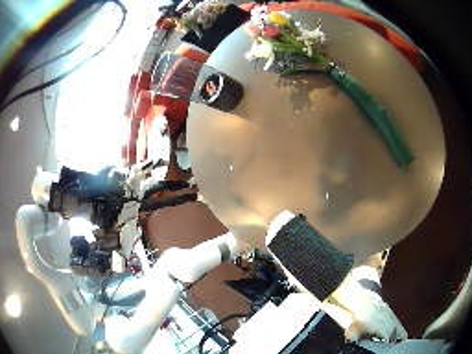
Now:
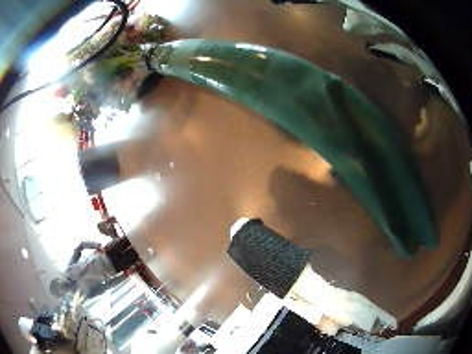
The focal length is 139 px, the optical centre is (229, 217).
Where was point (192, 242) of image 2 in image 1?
[305, 153]
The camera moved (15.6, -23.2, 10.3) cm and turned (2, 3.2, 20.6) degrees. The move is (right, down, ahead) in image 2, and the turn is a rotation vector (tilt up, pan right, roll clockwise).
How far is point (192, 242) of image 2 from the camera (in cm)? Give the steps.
In image 1: (305, 153)
Lens distortion: too large to triangulate
Depth: about 19.9 cm
